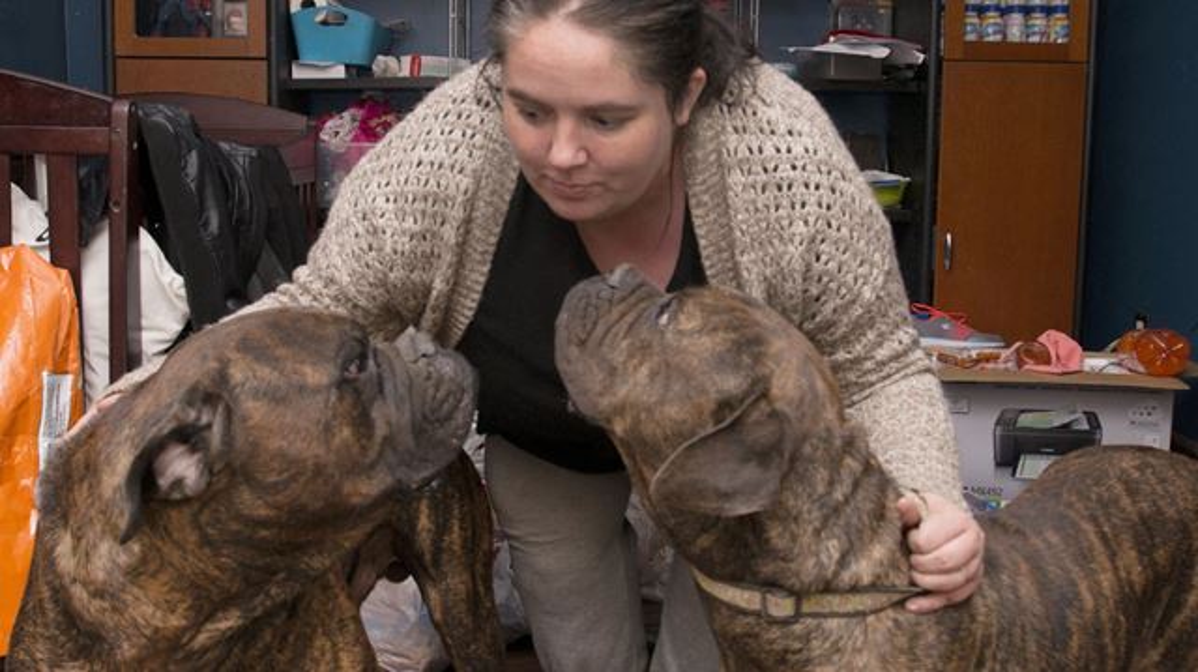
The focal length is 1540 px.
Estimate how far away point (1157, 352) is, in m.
4.805
